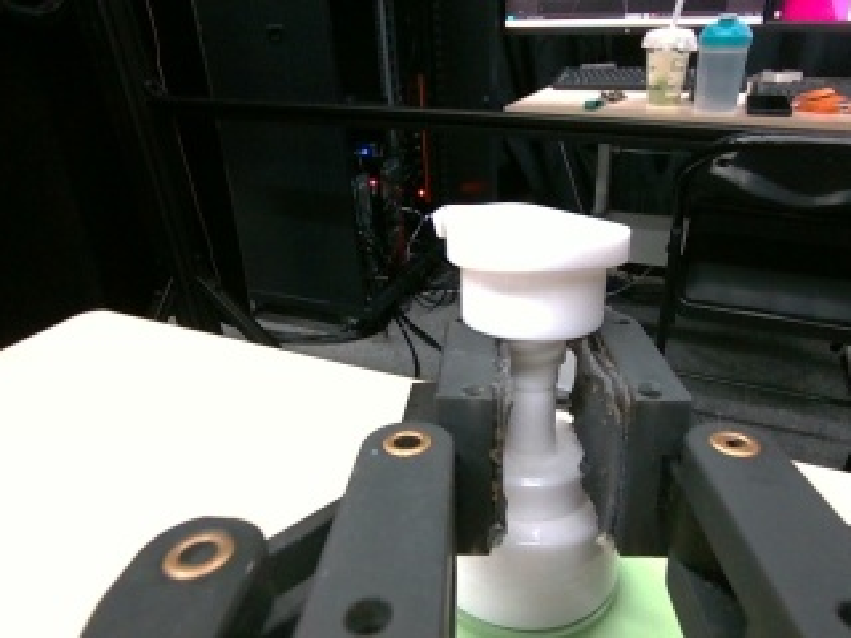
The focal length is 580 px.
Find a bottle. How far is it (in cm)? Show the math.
Pixel: (727, 35)
Opposite edges: (700, 60), (743, 65)
Apparent span = √((743 - 700)² + (65 - 60)²) = 43 px
True span ≈ 7.4 cm
Distance = focal length × true span / apparent span = 580 × 7.4 / 43 = 99.8 cm
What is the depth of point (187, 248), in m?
1.52
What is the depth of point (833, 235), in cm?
119.4
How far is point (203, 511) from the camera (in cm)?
39.2
